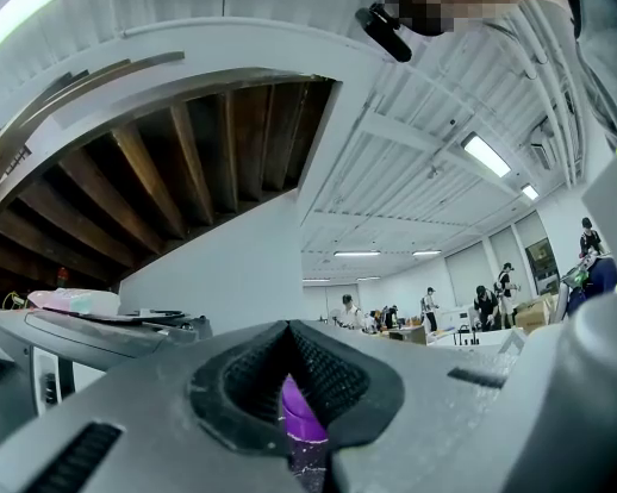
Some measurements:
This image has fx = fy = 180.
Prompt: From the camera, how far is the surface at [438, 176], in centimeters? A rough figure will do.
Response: 226 centimeters or so.

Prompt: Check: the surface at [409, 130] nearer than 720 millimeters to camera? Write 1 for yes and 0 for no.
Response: 0

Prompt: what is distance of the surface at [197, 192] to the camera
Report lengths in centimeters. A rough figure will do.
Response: 108 centimeters from the camera.

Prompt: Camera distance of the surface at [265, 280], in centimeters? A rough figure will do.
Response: The depth is 167 centimeters.

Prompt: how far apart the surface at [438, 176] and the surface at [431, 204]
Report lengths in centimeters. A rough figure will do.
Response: Just about 85 centimeters.

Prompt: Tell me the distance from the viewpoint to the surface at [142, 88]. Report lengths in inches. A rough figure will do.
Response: Around 18 inches.

